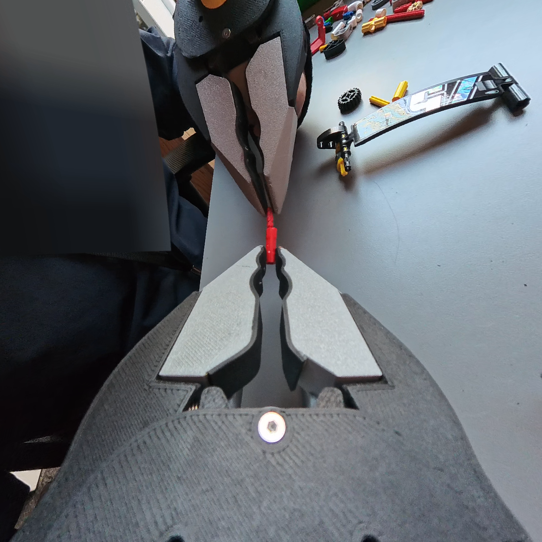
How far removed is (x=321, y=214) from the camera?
184 millimetres

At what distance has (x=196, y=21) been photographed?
0.148m

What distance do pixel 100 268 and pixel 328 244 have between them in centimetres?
20.7

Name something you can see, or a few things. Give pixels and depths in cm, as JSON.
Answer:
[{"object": "thin pin", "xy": [269, 218], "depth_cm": 15.7}, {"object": "black gear", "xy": [349, 99], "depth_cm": 20.8}, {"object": "shiny sticker", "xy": [425, 105], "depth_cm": 14.6}]

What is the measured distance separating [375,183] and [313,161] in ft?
0.232

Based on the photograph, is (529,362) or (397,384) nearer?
(397,384)

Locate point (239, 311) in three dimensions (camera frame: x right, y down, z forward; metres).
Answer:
(-0.012, 0.015, 0.086)

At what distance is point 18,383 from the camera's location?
0.170m

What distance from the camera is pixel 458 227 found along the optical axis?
12.7 cm

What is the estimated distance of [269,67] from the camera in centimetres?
13.9

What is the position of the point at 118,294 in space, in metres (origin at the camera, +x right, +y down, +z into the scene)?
(-0.149, 0.023, 0.222)

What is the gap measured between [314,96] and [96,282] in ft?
0.971

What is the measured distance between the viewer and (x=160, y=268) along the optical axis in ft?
0.846

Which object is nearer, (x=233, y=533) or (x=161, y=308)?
(x=233, y=533)

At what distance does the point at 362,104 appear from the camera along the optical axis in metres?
0.208

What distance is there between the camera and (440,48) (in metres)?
0.184

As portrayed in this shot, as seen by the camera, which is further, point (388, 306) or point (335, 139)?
point (335, 139)

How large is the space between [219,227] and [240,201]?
0.121ft
